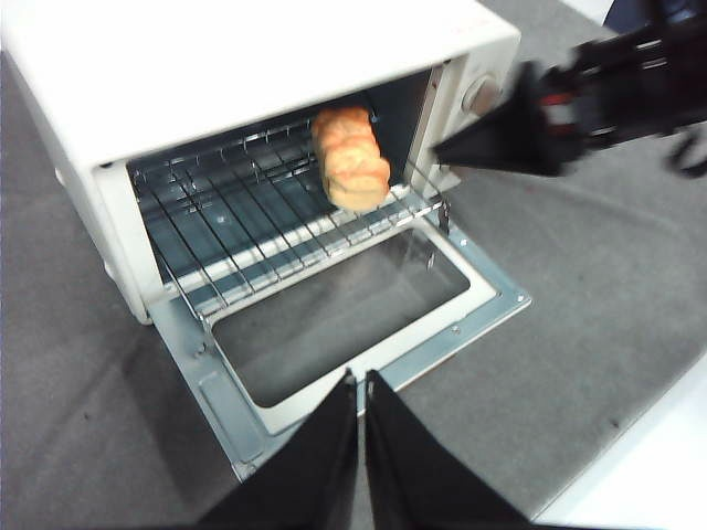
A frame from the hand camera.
Distance from camera to the surface at (612,310) minus distance to the surface at (583,411): what is it, in m? 0.073 m
The surface at (347,266): less than 1 m from camera? Yes or no? Yes
Identify the one closer to the camera: the surface at (64,475) or the surface at (297,250). The surface at (64,475)
How much is the distance from the surface at (297,250) to the surface at (64,475), in m? 0.245 m
What's the camera depth reading for the surface at (686,369), in m? 0.486 m
